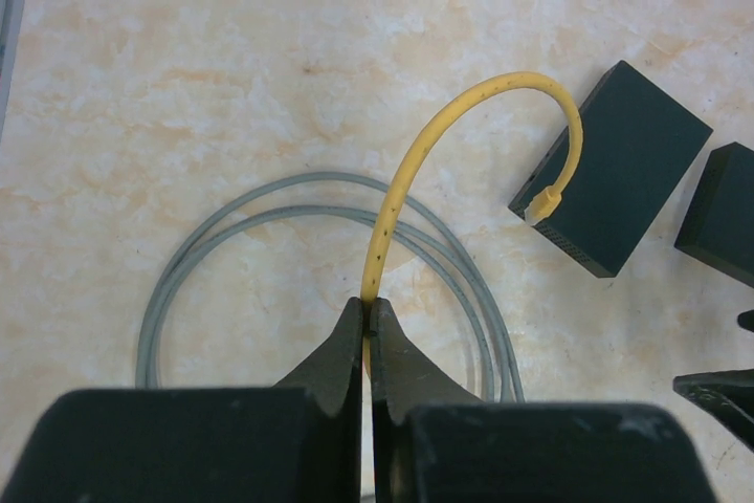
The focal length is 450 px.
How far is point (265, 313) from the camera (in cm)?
36.4
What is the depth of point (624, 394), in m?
0.379
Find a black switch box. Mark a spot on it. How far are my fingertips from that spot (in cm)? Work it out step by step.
Where the fingertips would meet: at (369, 310), depth ≈ 14.9 cm
Black switch box: at (644, 133), depth ≈ 37.6 cm
Forward = object depth − fingertip depth = 37.6 − 14.9 = 22.7 cm
Right of the fingertips ≈ 23.1 cm
Down from the fingertips ≈ -11.8 cm
Straight-line distance = √(forward² + right² + down²) = √(22.7² + 23.1² + (-11.8)²) = 34.5 cm
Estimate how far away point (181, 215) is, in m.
0.366
